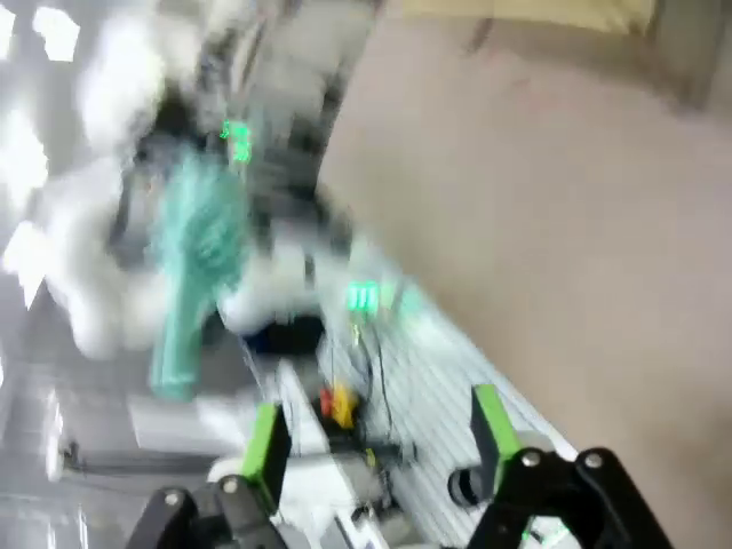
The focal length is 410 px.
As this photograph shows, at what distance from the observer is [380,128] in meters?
0.83

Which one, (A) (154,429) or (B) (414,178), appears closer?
(B) (414,178)

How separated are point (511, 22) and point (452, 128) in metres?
0.21

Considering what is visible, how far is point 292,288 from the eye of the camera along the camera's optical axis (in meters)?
0.91

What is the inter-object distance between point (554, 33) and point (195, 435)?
106.4 centimetres

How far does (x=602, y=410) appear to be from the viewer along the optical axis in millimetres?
391

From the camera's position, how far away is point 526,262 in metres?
0.51

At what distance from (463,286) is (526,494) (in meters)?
0.52

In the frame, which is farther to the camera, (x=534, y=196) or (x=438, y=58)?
(x=438, y=58)

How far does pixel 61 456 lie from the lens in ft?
1.38

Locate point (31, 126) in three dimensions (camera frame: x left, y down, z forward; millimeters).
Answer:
(3042, -1421, 2645)

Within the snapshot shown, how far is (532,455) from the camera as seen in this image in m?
0.10

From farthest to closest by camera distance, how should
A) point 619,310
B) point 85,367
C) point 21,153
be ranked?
point 85,367
point 21,153
point 619,310

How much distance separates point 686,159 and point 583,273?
7.12 inches

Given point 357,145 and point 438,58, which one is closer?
point 438,58

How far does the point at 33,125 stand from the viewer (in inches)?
105.95

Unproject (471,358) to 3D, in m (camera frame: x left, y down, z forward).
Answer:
(-0.198, 0.142, 0.746)

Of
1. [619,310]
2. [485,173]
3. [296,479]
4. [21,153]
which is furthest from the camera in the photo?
[21,153]

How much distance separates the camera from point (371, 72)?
881 mm

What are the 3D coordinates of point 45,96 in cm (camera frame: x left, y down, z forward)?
(304.5, -176.6, 274.9)

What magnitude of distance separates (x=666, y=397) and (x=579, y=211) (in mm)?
237

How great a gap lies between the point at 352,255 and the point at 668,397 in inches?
35.93

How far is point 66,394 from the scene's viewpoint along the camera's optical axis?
3.15 meters
